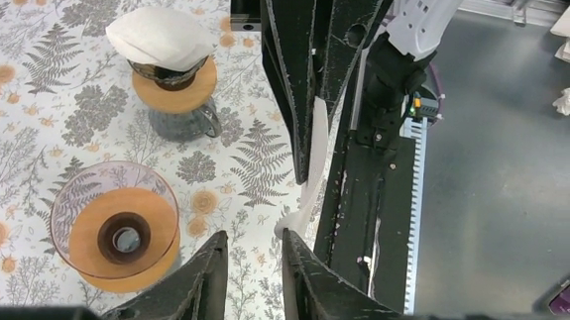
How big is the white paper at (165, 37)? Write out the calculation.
Real size ≈ 13.3 cm
Opposite edges: (108, 26), (214, 48)
Size in pixels = √((214 - 108)² + (48 - 26)²) = 108 px
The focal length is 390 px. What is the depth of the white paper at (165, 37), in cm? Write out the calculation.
Distance from the camera = focal length × real size / size in pixels = 390 × 13.3 / 108 = 48.0 cm
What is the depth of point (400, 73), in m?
0.553
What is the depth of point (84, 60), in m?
0.687
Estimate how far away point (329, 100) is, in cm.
17.7
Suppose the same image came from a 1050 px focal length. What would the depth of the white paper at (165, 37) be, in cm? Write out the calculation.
Distance from the camera = focal length × real size / size in pixels = 1050 × 13.3 / 108 = 129.3 cm
